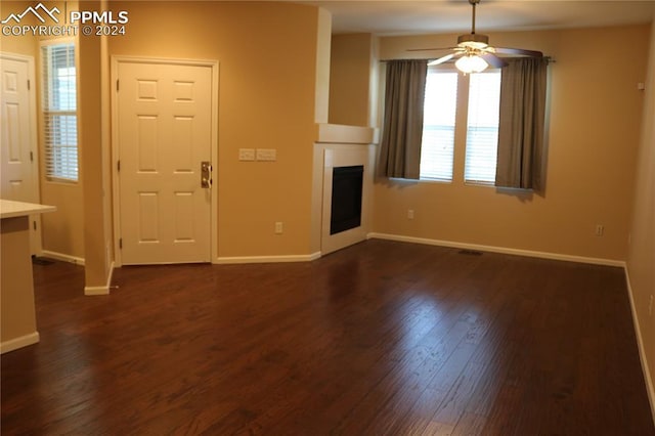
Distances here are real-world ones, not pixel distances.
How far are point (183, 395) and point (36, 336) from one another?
1.31 metres

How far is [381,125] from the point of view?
7.38 meters

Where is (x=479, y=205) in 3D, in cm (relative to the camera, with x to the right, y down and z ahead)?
(194, -16, 697)

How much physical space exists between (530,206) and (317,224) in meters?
2.65

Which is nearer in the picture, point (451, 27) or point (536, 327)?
point (536, 327)

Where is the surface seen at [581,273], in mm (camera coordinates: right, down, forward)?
(2759, 605, 5934)

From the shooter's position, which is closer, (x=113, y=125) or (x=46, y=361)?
(x=46, y=361)

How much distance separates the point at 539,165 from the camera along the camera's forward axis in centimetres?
652

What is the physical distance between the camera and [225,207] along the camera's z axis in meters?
5.75

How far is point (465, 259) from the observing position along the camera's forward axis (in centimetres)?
645

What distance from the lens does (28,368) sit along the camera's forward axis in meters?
3.17

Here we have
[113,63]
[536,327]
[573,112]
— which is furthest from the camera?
[573,112]

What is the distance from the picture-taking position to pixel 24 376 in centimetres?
308

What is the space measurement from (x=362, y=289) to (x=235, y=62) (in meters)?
2.62

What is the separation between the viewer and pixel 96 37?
14.3ft

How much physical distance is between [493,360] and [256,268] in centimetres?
283

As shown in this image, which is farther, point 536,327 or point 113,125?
point 113,125

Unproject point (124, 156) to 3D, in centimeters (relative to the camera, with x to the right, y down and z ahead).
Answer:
(-201, -61, 542)

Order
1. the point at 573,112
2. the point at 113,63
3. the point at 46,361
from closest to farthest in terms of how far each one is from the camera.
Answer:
1. the point at 46,361
2. the point at 113,63
3. the point at 573,112

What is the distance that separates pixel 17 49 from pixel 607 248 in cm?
673

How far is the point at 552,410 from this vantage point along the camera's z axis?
288cm

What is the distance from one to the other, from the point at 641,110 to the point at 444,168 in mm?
2292

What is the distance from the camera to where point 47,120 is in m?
5.66
